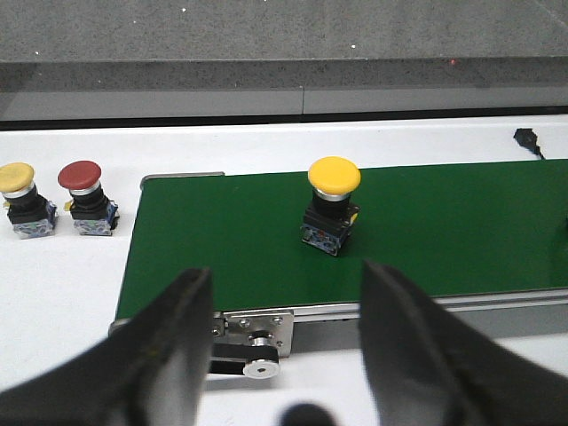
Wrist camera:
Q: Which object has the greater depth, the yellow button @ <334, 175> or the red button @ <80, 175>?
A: The red button lies farther out.
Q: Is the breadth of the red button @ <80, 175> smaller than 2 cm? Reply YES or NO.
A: NO
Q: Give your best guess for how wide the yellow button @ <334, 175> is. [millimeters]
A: The yellow button @ <334, 175>: about 37 mm.
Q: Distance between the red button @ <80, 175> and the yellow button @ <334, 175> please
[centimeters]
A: Approximately 25 cm.
